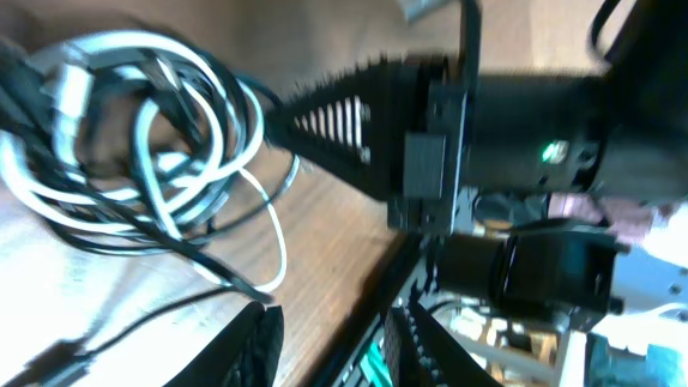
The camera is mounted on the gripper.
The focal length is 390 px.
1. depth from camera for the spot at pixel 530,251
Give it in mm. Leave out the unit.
315
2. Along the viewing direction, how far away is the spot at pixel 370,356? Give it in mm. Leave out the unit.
312
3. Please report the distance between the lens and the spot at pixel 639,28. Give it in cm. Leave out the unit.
12.4
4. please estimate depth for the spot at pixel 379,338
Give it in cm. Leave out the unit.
33.1
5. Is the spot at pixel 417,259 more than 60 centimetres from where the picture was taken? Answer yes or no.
no
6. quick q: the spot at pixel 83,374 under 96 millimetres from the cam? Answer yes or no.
no
